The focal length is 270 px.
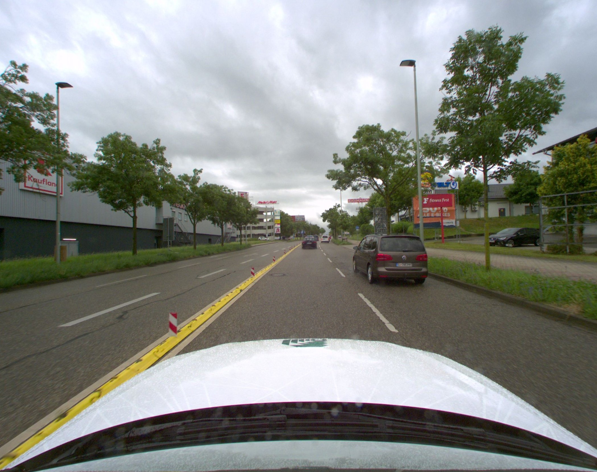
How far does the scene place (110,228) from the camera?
3545cm

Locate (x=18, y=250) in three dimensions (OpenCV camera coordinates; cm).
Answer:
(-2459, 128, 2432)

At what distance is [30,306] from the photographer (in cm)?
721

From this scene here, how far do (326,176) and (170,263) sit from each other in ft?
42.6

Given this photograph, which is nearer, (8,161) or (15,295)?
(15,295)

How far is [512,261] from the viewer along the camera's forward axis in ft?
40.2

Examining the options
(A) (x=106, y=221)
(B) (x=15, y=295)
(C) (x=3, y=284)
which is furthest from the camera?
(A) (x=106, y=221)

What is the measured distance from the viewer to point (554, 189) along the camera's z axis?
14.2 meters

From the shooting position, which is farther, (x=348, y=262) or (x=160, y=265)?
(x=160, y=265)

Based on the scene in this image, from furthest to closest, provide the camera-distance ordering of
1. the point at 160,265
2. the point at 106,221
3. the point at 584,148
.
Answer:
the point at 106,221, the point at 160,265, the point at 584,148

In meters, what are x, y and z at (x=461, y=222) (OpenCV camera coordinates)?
(25.31, -2.06, 42.49)

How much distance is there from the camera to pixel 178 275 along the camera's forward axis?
12578 mm

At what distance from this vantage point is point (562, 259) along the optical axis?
1199 cm

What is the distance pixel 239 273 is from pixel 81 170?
368 inches

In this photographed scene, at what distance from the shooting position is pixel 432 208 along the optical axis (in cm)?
3164

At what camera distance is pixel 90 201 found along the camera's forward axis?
3205 centimetres

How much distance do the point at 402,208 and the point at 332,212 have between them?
1679 cm

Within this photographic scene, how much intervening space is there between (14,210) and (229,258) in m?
19.3

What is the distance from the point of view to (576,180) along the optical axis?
43.1 ft

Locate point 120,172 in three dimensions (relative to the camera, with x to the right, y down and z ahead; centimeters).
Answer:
(-1148, -401, 1779)

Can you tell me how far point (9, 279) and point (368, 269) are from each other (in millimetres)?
13672

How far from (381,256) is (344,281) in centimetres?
186
